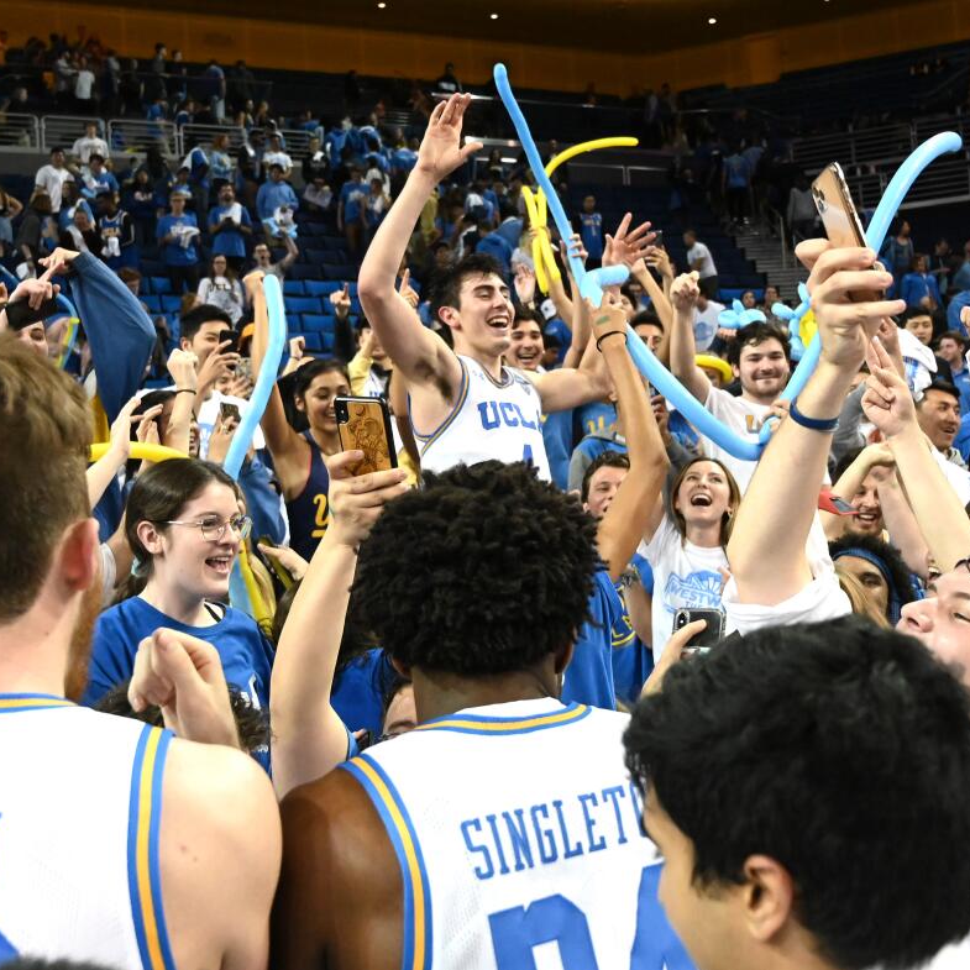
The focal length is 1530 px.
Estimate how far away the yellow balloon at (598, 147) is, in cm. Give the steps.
Endpoints: (546, 167), (637, 138)
Real size ≈ 40.4 cm
Size in the image = sqrt((637 - 546)^2 + (167 - 138)^2) = 96 px
Depth = focal length * real size / size in the image = 1530 * 40.4 / 96 = 643.9 cm
